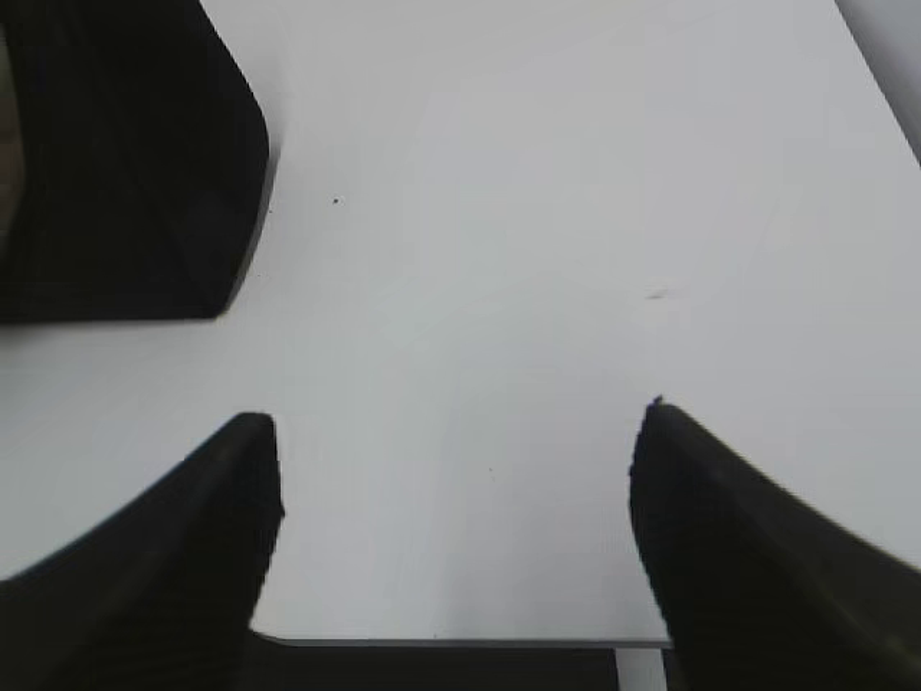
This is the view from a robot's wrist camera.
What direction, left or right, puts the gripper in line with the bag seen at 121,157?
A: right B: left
B: left

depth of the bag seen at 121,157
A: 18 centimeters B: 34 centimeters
B: 34 centimeters

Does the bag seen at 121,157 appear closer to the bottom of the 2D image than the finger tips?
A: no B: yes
A: no

